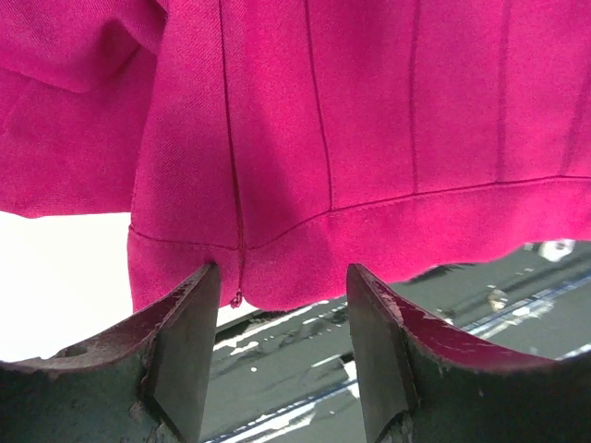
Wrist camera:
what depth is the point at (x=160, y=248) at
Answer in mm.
Roughly 147 mm from the viewpoint.
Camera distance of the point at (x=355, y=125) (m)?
Approximately 0.159 m.
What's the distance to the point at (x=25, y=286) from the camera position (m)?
Roughly 0.187 m.
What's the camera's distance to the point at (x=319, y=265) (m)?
It's about 0.170 m away.
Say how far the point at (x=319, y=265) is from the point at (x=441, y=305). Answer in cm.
About 10.5 cm apart.
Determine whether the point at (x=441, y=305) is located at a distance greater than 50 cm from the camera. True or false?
False
